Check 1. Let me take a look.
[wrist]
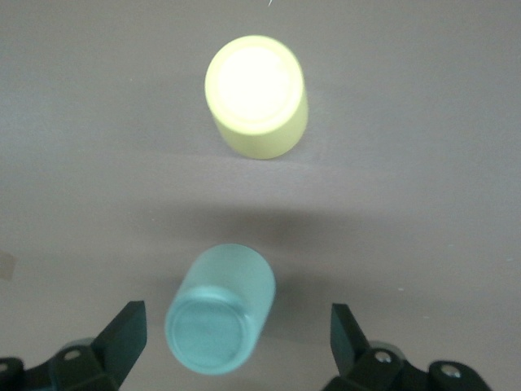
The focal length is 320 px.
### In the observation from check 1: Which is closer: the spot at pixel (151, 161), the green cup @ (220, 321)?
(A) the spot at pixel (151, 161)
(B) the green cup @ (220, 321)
B

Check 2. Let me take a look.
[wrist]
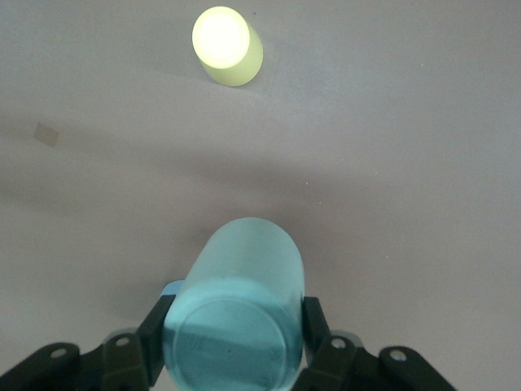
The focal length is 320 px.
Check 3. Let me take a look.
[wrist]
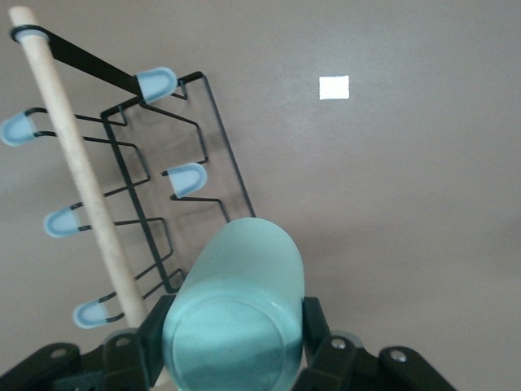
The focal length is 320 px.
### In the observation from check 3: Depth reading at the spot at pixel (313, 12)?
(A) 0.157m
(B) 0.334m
B

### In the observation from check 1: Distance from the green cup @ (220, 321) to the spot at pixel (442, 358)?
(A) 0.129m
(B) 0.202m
B

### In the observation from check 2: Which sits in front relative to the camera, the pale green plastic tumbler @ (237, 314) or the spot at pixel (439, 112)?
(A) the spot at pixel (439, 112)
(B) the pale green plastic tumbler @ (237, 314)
B

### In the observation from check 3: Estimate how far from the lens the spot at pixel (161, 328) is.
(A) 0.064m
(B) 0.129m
B

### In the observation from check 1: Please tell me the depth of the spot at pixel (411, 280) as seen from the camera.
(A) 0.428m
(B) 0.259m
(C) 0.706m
B

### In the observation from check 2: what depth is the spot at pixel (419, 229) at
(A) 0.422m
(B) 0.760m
A

